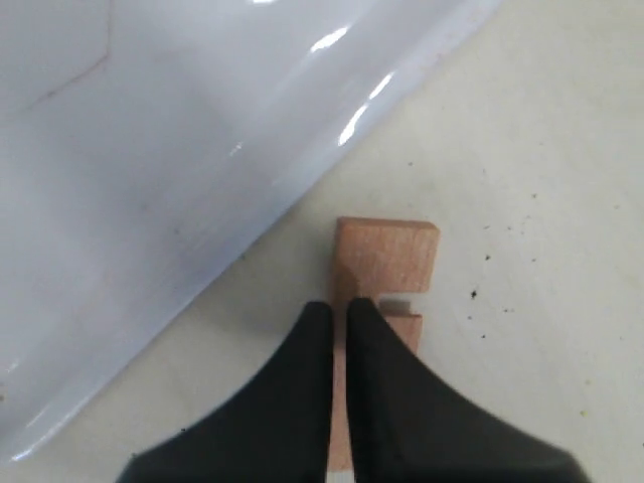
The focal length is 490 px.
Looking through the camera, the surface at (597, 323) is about 15 centimeters away.
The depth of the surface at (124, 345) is 12 centimeters.
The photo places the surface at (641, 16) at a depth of 12 centimeters.
